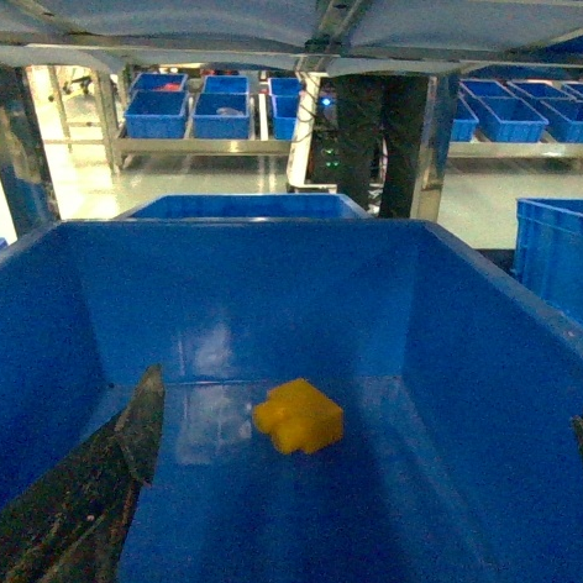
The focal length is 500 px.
**how should the end effector move to reach the deep blue bin near <448, 488>, relative to itself
Measure in cm. Answer in a sentence.**
Go 9.1 cm right, 24.4 cm down and 18.1 cm forward.

**Determine whether the orange-yellow block is positioned to the right of the gripper in the frame. True or false?**
false

**if the hand moves 50 cm straight ahead, does it still fall short of the orange-yellow block
True or false?**
false

